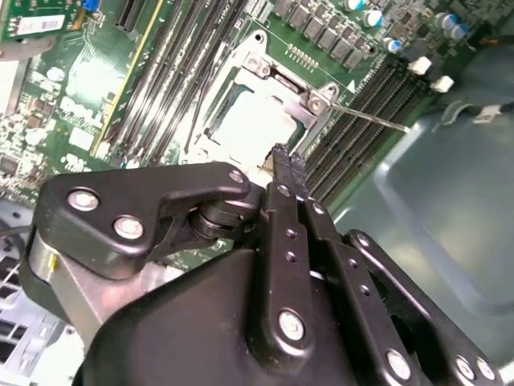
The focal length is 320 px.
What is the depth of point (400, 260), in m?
0.18
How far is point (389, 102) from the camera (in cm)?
20.8
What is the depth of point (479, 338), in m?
0.12
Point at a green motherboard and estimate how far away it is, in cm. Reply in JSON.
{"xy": [141, 84], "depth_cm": 19.1}
